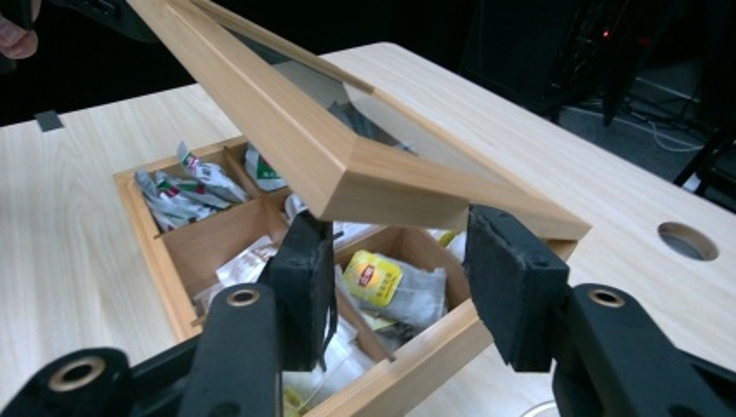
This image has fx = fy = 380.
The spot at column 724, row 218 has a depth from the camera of 38.6 cm.
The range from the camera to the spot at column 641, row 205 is 39.2 cm.
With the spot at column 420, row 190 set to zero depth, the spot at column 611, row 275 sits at 23.0 cm.
